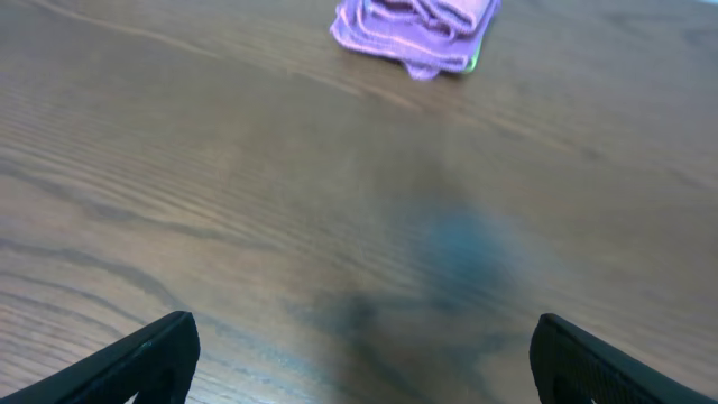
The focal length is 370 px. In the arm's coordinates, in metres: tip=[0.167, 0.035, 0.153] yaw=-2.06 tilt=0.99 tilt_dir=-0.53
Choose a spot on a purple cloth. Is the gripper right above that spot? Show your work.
Purple cloth: pixel (424, 33)
Going straight down, the gripper lands at: (342, 382)
Error right in the image ≈ 0.069 m
Error up in the image ≈ 0.303 m
Image right, in the arm's axes = (cos(yaw), sin(yaw)) = (cos(-2.06), sin(-2.06)) = (-0.470, -0.883)
Image up, in the arm's axes = (-sin(yaw), cos(yaw)) = (0.883, -0.470)
Move = error right * image right + error up * image up = 0.069 * (-0.470, -0.883) + 0.303 * (0.883, -0.470) = (0.235, -0.203) m
Target = tip + move = (0.167, 0.035) + (0.235, -0.203) = (0.402, -0.168) m
Distance to move = sqrt(0.235^2 + (-0.203)^2) = 0.311 m
Lined up (within 0.02 m)? 0.311 >= 0.02, so no
